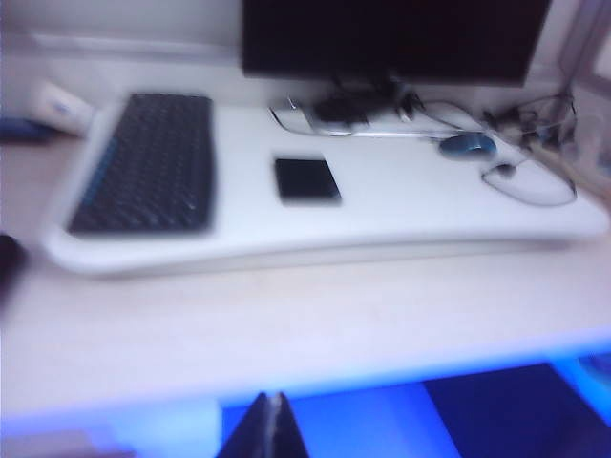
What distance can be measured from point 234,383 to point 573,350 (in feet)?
1.267

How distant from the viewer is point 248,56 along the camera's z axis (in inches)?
28.66

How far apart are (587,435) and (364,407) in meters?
0.590

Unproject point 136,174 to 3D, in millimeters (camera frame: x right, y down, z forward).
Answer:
(-215, -68, 529)

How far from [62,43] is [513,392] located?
110.6 cm

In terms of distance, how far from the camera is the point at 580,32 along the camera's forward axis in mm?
909

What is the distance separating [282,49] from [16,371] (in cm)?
59.1

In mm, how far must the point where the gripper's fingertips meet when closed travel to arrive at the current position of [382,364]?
366

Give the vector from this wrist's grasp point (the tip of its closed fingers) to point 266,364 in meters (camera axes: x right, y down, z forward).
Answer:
(-0.036, 0.093, 0.325)

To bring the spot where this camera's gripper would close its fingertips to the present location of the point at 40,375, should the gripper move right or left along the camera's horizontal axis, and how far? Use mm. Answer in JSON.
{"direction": "left", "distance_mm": 229}

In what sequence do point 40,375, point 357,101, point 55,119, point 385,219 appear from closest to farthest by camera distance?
1. point 40,375
2. point 385,219
3. point 55,119
4. point 357,101

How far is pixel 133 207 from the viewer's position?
0.470 metres

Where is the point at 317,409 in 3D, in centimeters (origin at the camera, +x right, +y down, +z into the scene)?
(1.0, 49.8, 120.3)

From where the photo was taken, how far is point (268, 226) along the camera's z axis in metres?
0.509

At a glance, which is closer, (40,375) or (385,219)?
(40,375)

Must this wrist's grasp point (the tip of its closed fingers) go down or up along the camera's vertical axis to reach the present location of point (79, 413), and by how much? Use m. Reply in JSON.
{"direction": "down", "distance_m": 0.116}

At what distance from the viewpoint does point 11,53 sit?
73.4cm

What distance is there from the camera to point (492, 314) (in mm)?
515

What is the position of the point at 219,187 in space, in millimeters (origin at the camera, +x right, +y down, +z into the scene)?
(-124, -56, 568)

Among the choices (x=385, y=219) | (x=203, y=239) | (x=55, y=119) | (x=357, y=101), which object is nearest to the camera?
(x=203, y=239)

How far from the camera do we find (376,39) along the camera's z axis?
2.445ft

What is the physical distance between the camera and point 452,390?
1.163 m

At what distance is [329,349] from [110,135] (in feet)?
1.407

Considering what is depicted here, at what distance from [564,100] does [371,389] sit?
2.955ft

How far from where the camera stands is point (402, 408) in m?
1.237

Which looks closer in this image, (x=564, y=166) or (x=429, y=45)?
(x=429, y=45)

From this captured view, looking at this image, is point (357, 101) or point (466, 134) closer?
point (466, 134)
